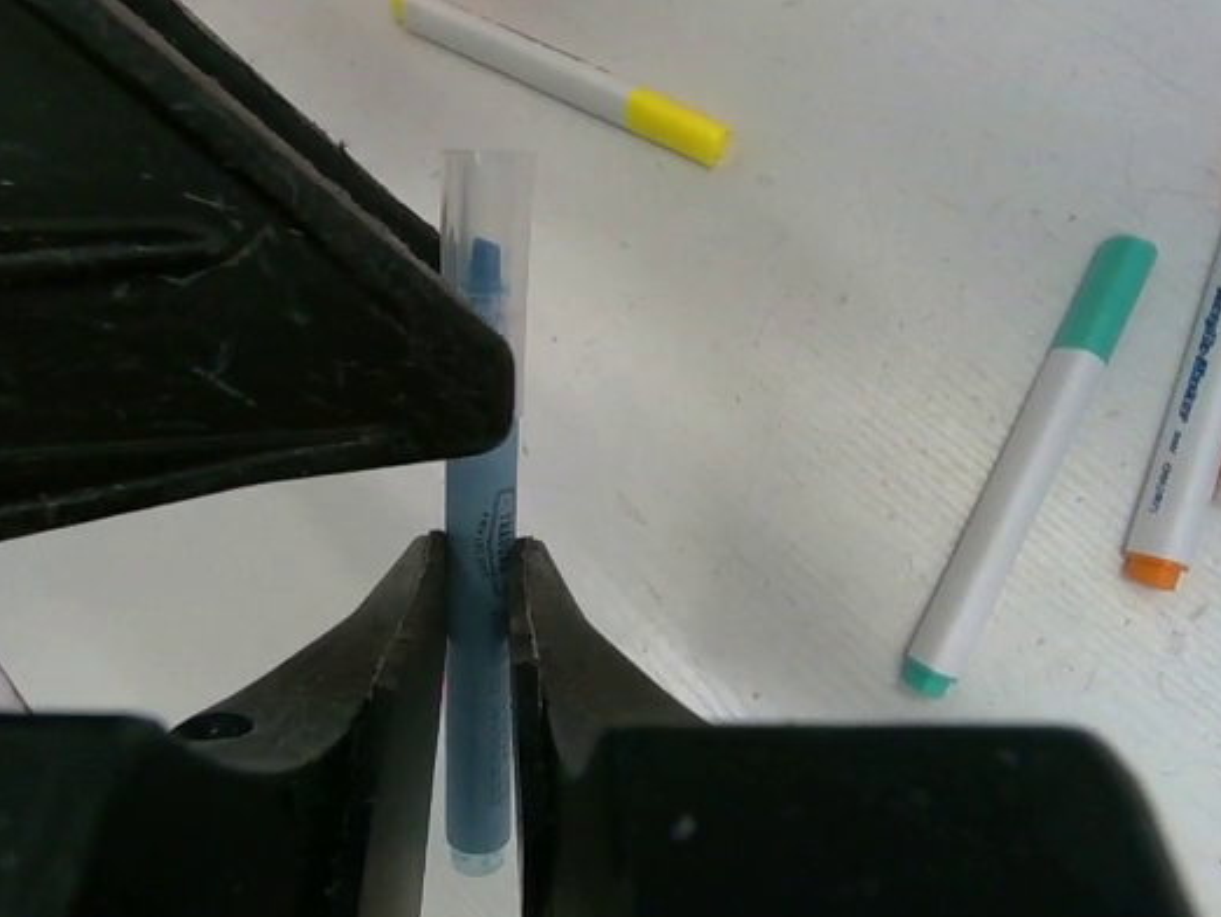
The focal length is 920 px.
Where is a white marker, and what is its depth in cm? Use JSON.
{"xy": [1067, 382], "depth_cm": 22.3}
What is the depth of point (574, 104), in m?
0.280
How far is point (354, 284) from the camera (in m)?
0.090
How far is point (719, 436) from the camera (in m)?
0.259
